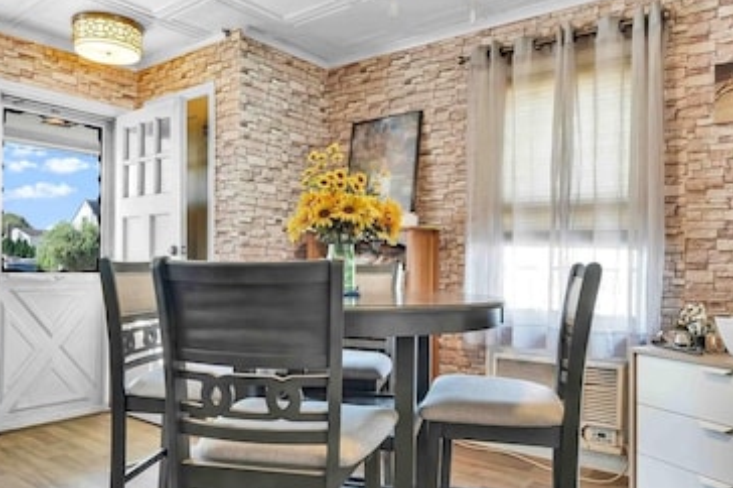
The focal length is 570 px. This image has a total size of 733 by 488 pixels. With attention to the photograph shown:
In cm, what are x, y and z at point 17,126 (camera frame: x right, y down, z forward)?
(-258, -86, 419)

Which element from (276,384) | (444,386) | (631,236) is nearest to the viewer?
(276,384)

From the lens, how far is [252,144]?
3.86 metres

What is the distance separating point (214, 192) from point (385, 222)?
2.18m

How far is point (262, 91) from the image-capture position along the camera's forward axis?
3940 mm

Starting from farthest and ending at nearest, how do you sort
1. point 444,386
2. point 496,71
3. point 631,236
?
point 496,71 > point 631,236 > point 444,386

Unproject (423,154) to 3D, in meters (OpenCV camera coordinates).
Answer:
(0.38, -0.59, 3.85)

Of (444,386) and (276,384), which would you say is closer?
(276,384)

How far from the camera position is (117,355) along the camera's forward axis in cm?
190

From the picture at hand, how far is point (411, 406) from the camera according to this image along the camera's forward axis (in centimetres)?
164

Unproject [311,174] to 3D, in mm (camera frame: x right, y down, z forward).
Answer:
(-204, -250, 2085)

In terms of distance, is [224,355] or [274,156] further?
[274,156]

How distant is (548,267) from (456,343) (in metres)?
0.79

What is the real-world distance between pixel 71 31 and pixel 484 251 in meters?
3.00

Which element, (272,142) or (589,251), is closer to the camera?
(589,251)

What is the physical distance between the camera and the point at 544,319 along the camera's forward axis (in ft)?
10.5

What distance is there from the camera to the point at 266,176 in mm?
3957

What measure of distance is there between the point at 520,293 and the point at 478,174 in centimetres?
76

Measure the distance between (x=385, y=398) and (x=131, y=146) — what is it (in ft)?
9.91

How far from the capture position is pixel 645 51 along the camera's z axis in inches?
117

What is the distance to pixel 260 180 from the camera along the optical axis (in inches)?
154

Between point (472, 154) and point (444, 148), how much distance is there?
313 millimetres

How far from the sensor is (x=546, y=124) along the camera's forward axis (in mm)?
3302
